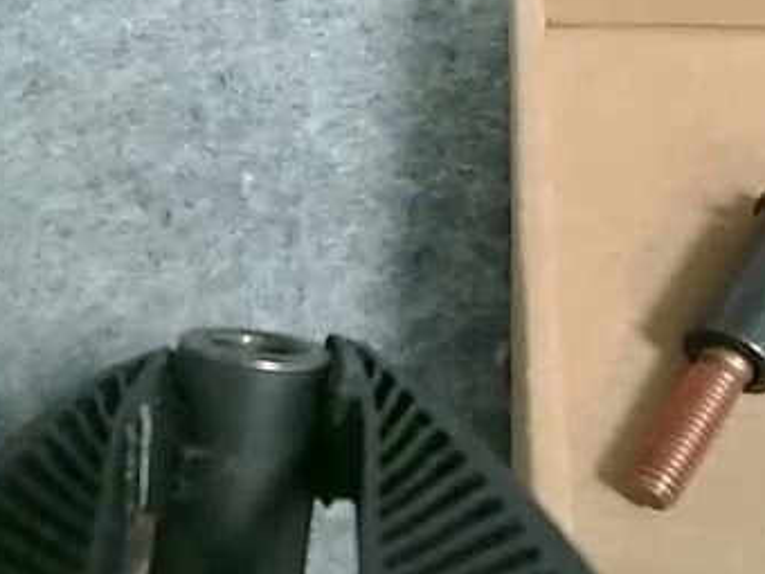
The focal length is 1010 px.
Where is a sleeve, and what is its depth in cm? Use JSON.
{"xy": [226, 521], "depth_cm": 11.8}
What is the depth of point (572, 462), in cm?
18.2
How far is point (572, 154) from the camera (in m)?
0.224
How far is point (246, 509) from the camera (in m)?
0.118
